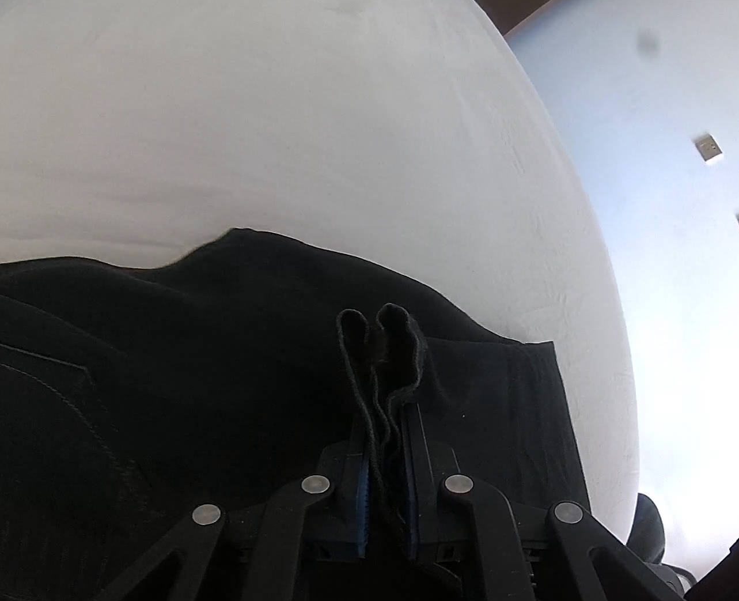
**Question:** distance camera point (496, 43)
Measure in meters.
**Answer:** About 0.802 m.

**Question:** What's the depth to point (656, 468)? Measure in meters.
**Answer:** About 1.042 m.

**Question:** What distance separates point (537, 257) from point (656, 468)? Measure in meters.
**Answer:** About 1.415 m.

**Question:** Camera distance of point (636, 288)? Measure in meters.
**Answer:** About 1.281 m.

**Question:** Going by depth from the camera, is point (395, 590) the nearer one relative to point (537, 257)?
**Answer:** Yes.

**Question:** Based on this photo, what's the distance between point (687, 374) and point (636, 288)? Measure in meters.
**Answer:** About 0.458 m.

